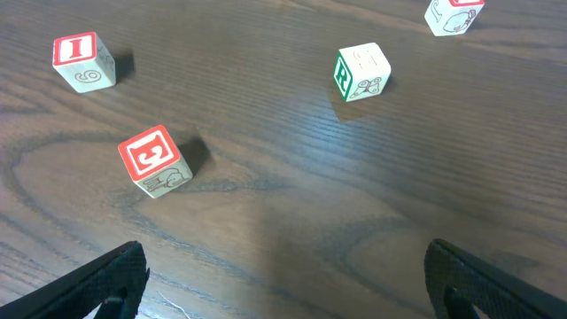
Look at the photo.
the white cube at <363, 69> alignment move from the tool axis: Right by 0.059 m / up by 0.043 m.
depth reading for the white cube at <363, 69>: 0.207 m.
